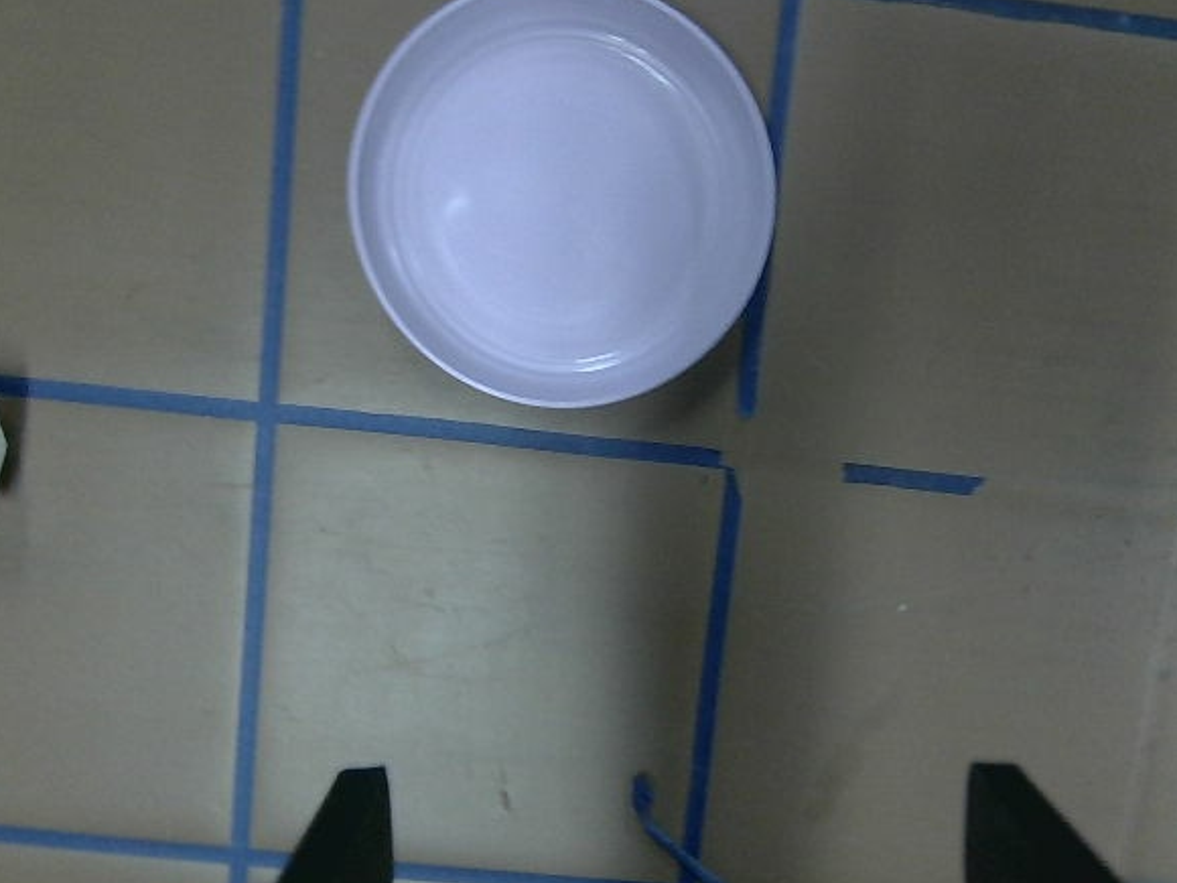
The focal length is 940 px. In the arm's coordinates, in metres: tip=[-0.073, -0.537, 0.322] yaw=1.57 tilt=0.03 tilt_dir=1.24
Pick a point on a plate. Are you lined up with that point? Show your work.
Plate: pixel (561, 175)
Going straight down, the gripper lands at: (619, 476)
Error right in the picture ≈ -0.027 m
Error up in the picture ≈ 0.151 m
Picture right, in the arm's axes = (cos(yaw), sin(yaw)) = (cos(1.57), sin(1.57)) = (0.001, 1.000)
Picture up, in the arm's axes = (-sin(yaw), cos(yaw)) = (-1.000, 0.001)
Move = error right × picture right + error up × picture up = -0.027 × (0.001, 1.000) + 0.151 × (-1.000, 0.001) = (-0.151, -0.027) m
Target = tip + move = (-0.073, -0.537) + (-0.151, -0.027) = (-0.224, -0.564) m
Distance to move = √((-0.151)² + (-0.027)²) = 0.153 m
Lined up (within 0.02 m)? 0.153 ≥ 0.02, so no
